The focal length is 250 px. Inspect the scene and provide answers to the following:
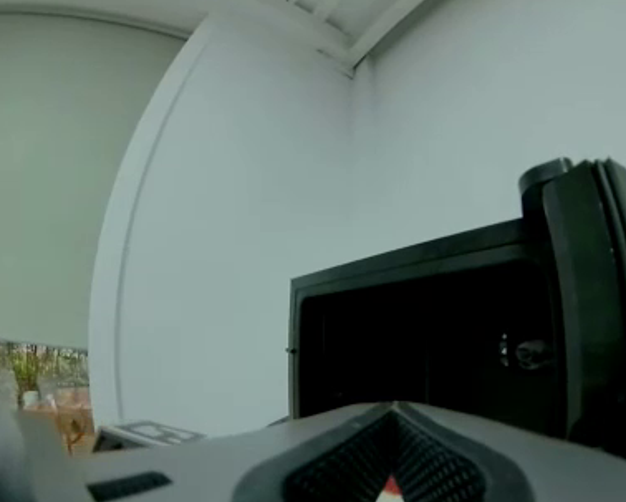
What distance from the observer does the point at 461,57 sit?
2.959 feet

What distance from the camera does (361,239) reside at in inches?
48.33

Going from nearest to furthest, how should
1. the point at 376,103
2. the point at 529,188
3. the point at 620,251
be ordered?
the point at 620,251
the point at 529,188
the point at 376,103

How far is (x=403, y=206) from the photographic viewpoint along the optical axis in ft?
3.385

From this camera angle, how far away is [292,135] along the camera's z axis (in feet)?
4.247

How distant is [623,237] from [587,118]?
2.831 feet

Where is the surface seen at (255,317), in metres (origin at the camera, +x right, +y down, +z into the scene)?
(-0.228, 0.252, 0.990)

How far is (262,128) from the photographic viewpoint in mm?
1224

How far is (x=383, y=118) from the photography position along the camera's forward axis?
1301mm

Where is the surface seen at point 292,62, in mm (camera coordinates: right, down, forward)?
(-195, -1167, 1434)

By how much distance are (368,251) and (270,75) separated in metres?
1.132

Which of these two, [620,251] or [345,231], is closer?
[620,251]

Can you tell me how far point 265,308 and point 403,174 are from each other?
32.63 inches

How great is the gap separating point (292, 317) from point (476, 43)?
4.593 feet

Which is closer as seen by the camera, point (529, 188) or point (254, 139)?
point (529, 188)

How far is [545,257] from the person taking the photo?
11.7 centimetres

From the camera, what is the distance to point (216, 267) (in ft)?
3.223

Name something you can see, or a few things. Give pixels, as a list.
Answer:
- open fridge (426,332)
